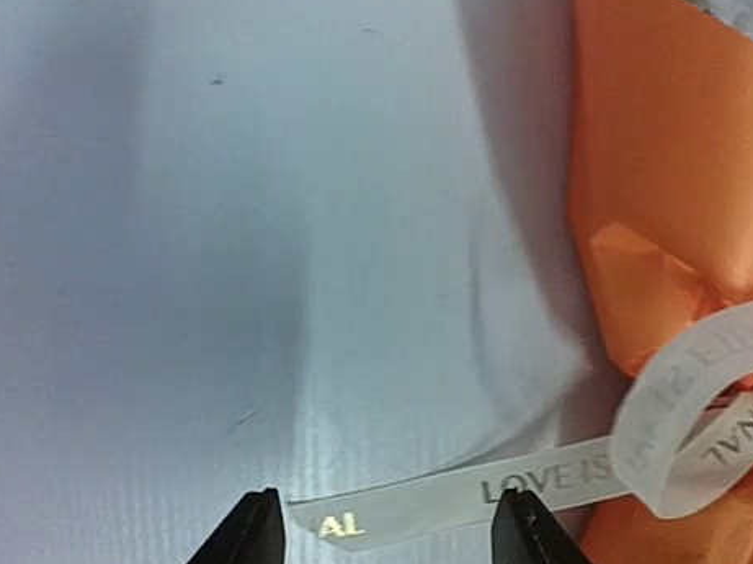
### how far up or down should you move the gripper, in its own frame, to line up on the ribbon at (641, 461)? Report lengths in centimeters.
Move 3.3 centimeters down.

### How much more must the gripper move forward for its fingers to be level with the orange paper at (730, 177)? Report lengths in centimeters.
7.4 centimeters more.

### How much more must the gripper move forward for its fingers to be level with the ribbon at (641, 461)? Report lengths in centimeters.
3.7 centimeters more.

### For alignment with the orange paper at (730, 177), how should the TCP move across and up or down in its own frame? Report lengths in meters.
Go 0.098 meters right and 0.040 meters up.

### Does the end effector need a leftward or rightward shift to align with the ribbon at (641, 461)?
Right, that's it.

